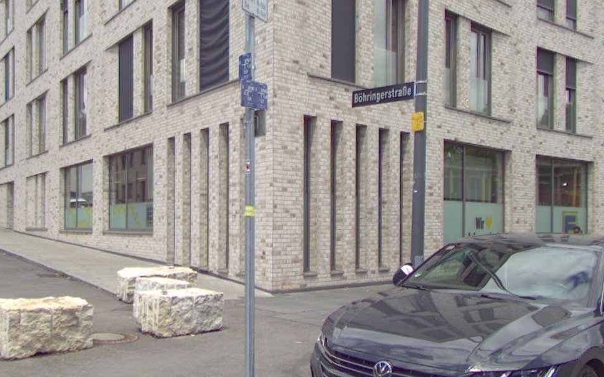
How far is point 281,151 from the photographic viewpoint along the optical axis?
1262 cm

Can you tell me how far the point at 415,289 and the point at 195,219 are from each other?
34.5 ft

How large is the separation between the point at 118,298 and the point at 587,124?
1919cm

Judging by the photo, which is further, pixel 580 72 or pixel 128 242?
pixel 580 72

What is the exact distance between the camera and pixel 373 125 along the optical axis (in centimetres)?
1497

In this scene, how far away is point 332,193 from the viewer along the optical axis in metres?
13.8

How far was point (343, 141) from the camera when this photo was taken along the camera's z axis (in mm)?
14212

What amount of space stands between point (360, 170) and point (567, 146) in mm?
10559

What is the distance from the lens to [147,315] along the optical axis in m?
7.49

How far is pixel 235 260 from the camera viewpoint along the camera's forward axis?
13.5 metres

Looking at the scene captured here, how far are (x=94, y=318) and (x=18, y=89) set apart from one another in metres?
25.1

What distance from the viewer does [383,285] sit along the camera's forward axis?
5.24 meters

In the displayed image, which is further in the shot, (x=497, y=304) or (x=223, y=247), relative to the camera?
(x=223, y=247)

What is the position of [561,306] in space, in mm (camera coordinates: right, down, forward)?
(1677, 758, 4411)

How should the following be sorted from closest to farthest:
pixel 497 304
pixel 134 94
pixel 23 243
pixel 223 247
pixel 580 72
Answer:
1. pixel 497 304
2. pixel 223 247
3. pixel 134 94
4. pixel 23 243
5. pixel 580 72

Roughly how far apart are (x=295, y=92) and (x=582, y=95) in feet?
47.0

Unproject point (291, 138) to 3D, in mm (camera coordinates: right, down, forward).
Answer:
(-256, -974, 12861)

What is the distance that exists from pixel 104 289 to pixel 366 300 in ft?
23.6

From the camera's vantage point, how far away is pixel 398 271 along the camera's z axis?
588 centimetres

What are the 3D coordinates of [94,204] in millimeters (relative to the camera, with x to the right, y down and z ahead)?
(-7111, 500, 20556)

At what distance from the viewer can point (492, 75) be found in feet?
64.6

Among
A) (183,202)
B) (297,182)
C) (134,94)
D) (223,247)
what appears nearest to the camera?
(297,182)

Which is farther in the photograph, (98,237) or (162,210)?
(98,237)
